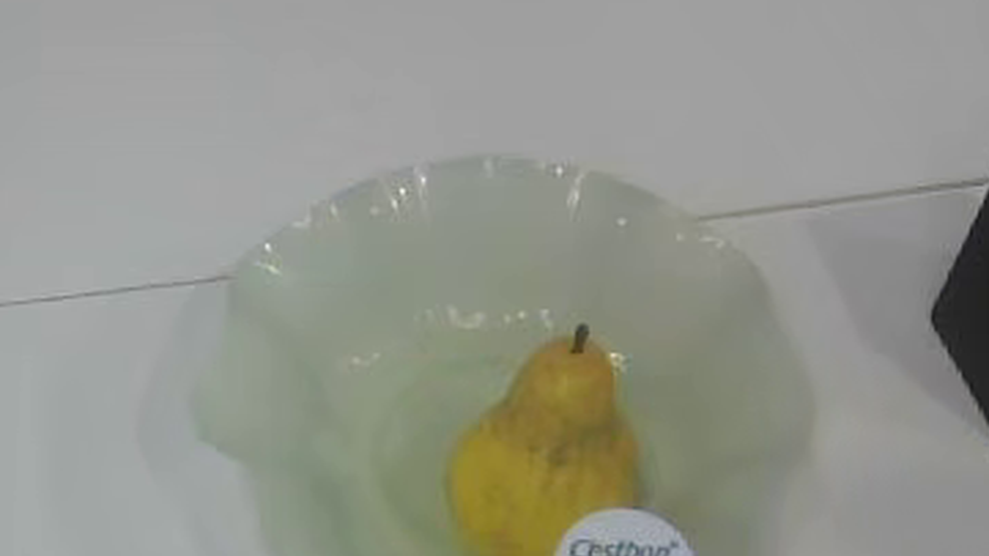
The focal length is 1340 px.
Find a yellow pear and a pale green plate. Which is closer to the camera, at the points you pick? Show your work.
Yellow pear: pixel (546, 458), depth: about 44.6 cm
Pale green plate: pixel (395, 308), depth: about 54.9 cm
Depths: 44.6 < 54.9
Closer to the camera: yellow pear
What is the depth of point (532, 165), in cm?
54.5
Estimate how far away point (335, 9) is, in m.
0.688
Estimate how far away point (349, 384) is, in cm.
53.8
